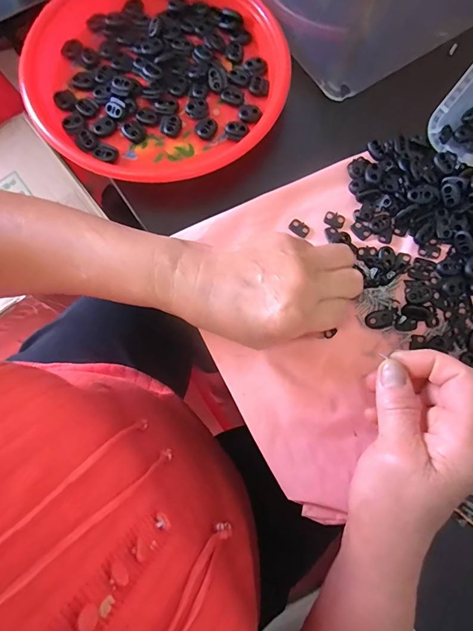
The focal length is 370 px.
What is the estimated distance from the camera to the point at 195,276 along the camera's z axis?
0.254 metres

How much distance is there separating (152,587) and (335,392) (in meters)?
0.181

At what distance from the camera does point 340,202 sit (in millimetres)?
344

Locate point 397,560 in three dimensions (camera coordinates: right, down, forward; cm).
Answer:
(9.0, 13.7, 21.0)

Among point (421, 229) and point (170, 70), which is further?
point (170, 70)

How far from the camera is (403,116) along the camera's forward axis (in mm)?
450

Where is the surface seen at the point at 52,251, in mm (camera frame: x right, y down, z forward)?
(-124, -43, 252)

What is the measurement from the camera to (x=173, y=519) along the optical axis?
0.254 meters

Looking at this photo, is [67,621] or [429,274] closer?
[67,621]

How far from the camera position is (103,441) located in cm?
24.1

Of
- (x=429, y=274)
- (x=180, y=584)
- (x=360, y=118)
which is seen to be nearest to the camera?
(x=180, y=584)

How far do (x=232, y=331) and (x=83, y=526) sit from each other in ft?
0.458

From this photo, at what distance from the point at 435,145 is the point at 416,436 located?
11.09 inches

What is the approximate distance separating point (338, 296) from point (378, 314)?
68 mm

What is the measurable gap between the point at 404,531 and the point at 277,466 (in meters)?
0.102

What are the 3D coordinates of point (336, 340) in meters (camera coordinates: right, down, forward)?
(0.084, 0.021, 0.312)

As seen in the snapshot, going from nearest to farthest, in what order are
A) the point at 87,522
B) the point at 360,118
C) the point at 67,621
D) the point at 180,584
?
the point at 67,621 < the point at 87,522 < the point at 180,584 < the point at 360,118

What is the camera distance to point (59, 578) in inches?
7.17

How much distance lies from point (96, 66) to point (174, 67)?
0.078 metres

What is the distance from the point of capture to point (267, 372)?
0.984 feet

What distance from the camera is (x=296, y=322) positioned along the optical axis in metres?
0.243

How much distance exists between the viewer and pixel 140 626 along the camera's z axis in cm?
19.4

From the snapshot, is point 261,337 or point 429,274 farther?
point 429,274
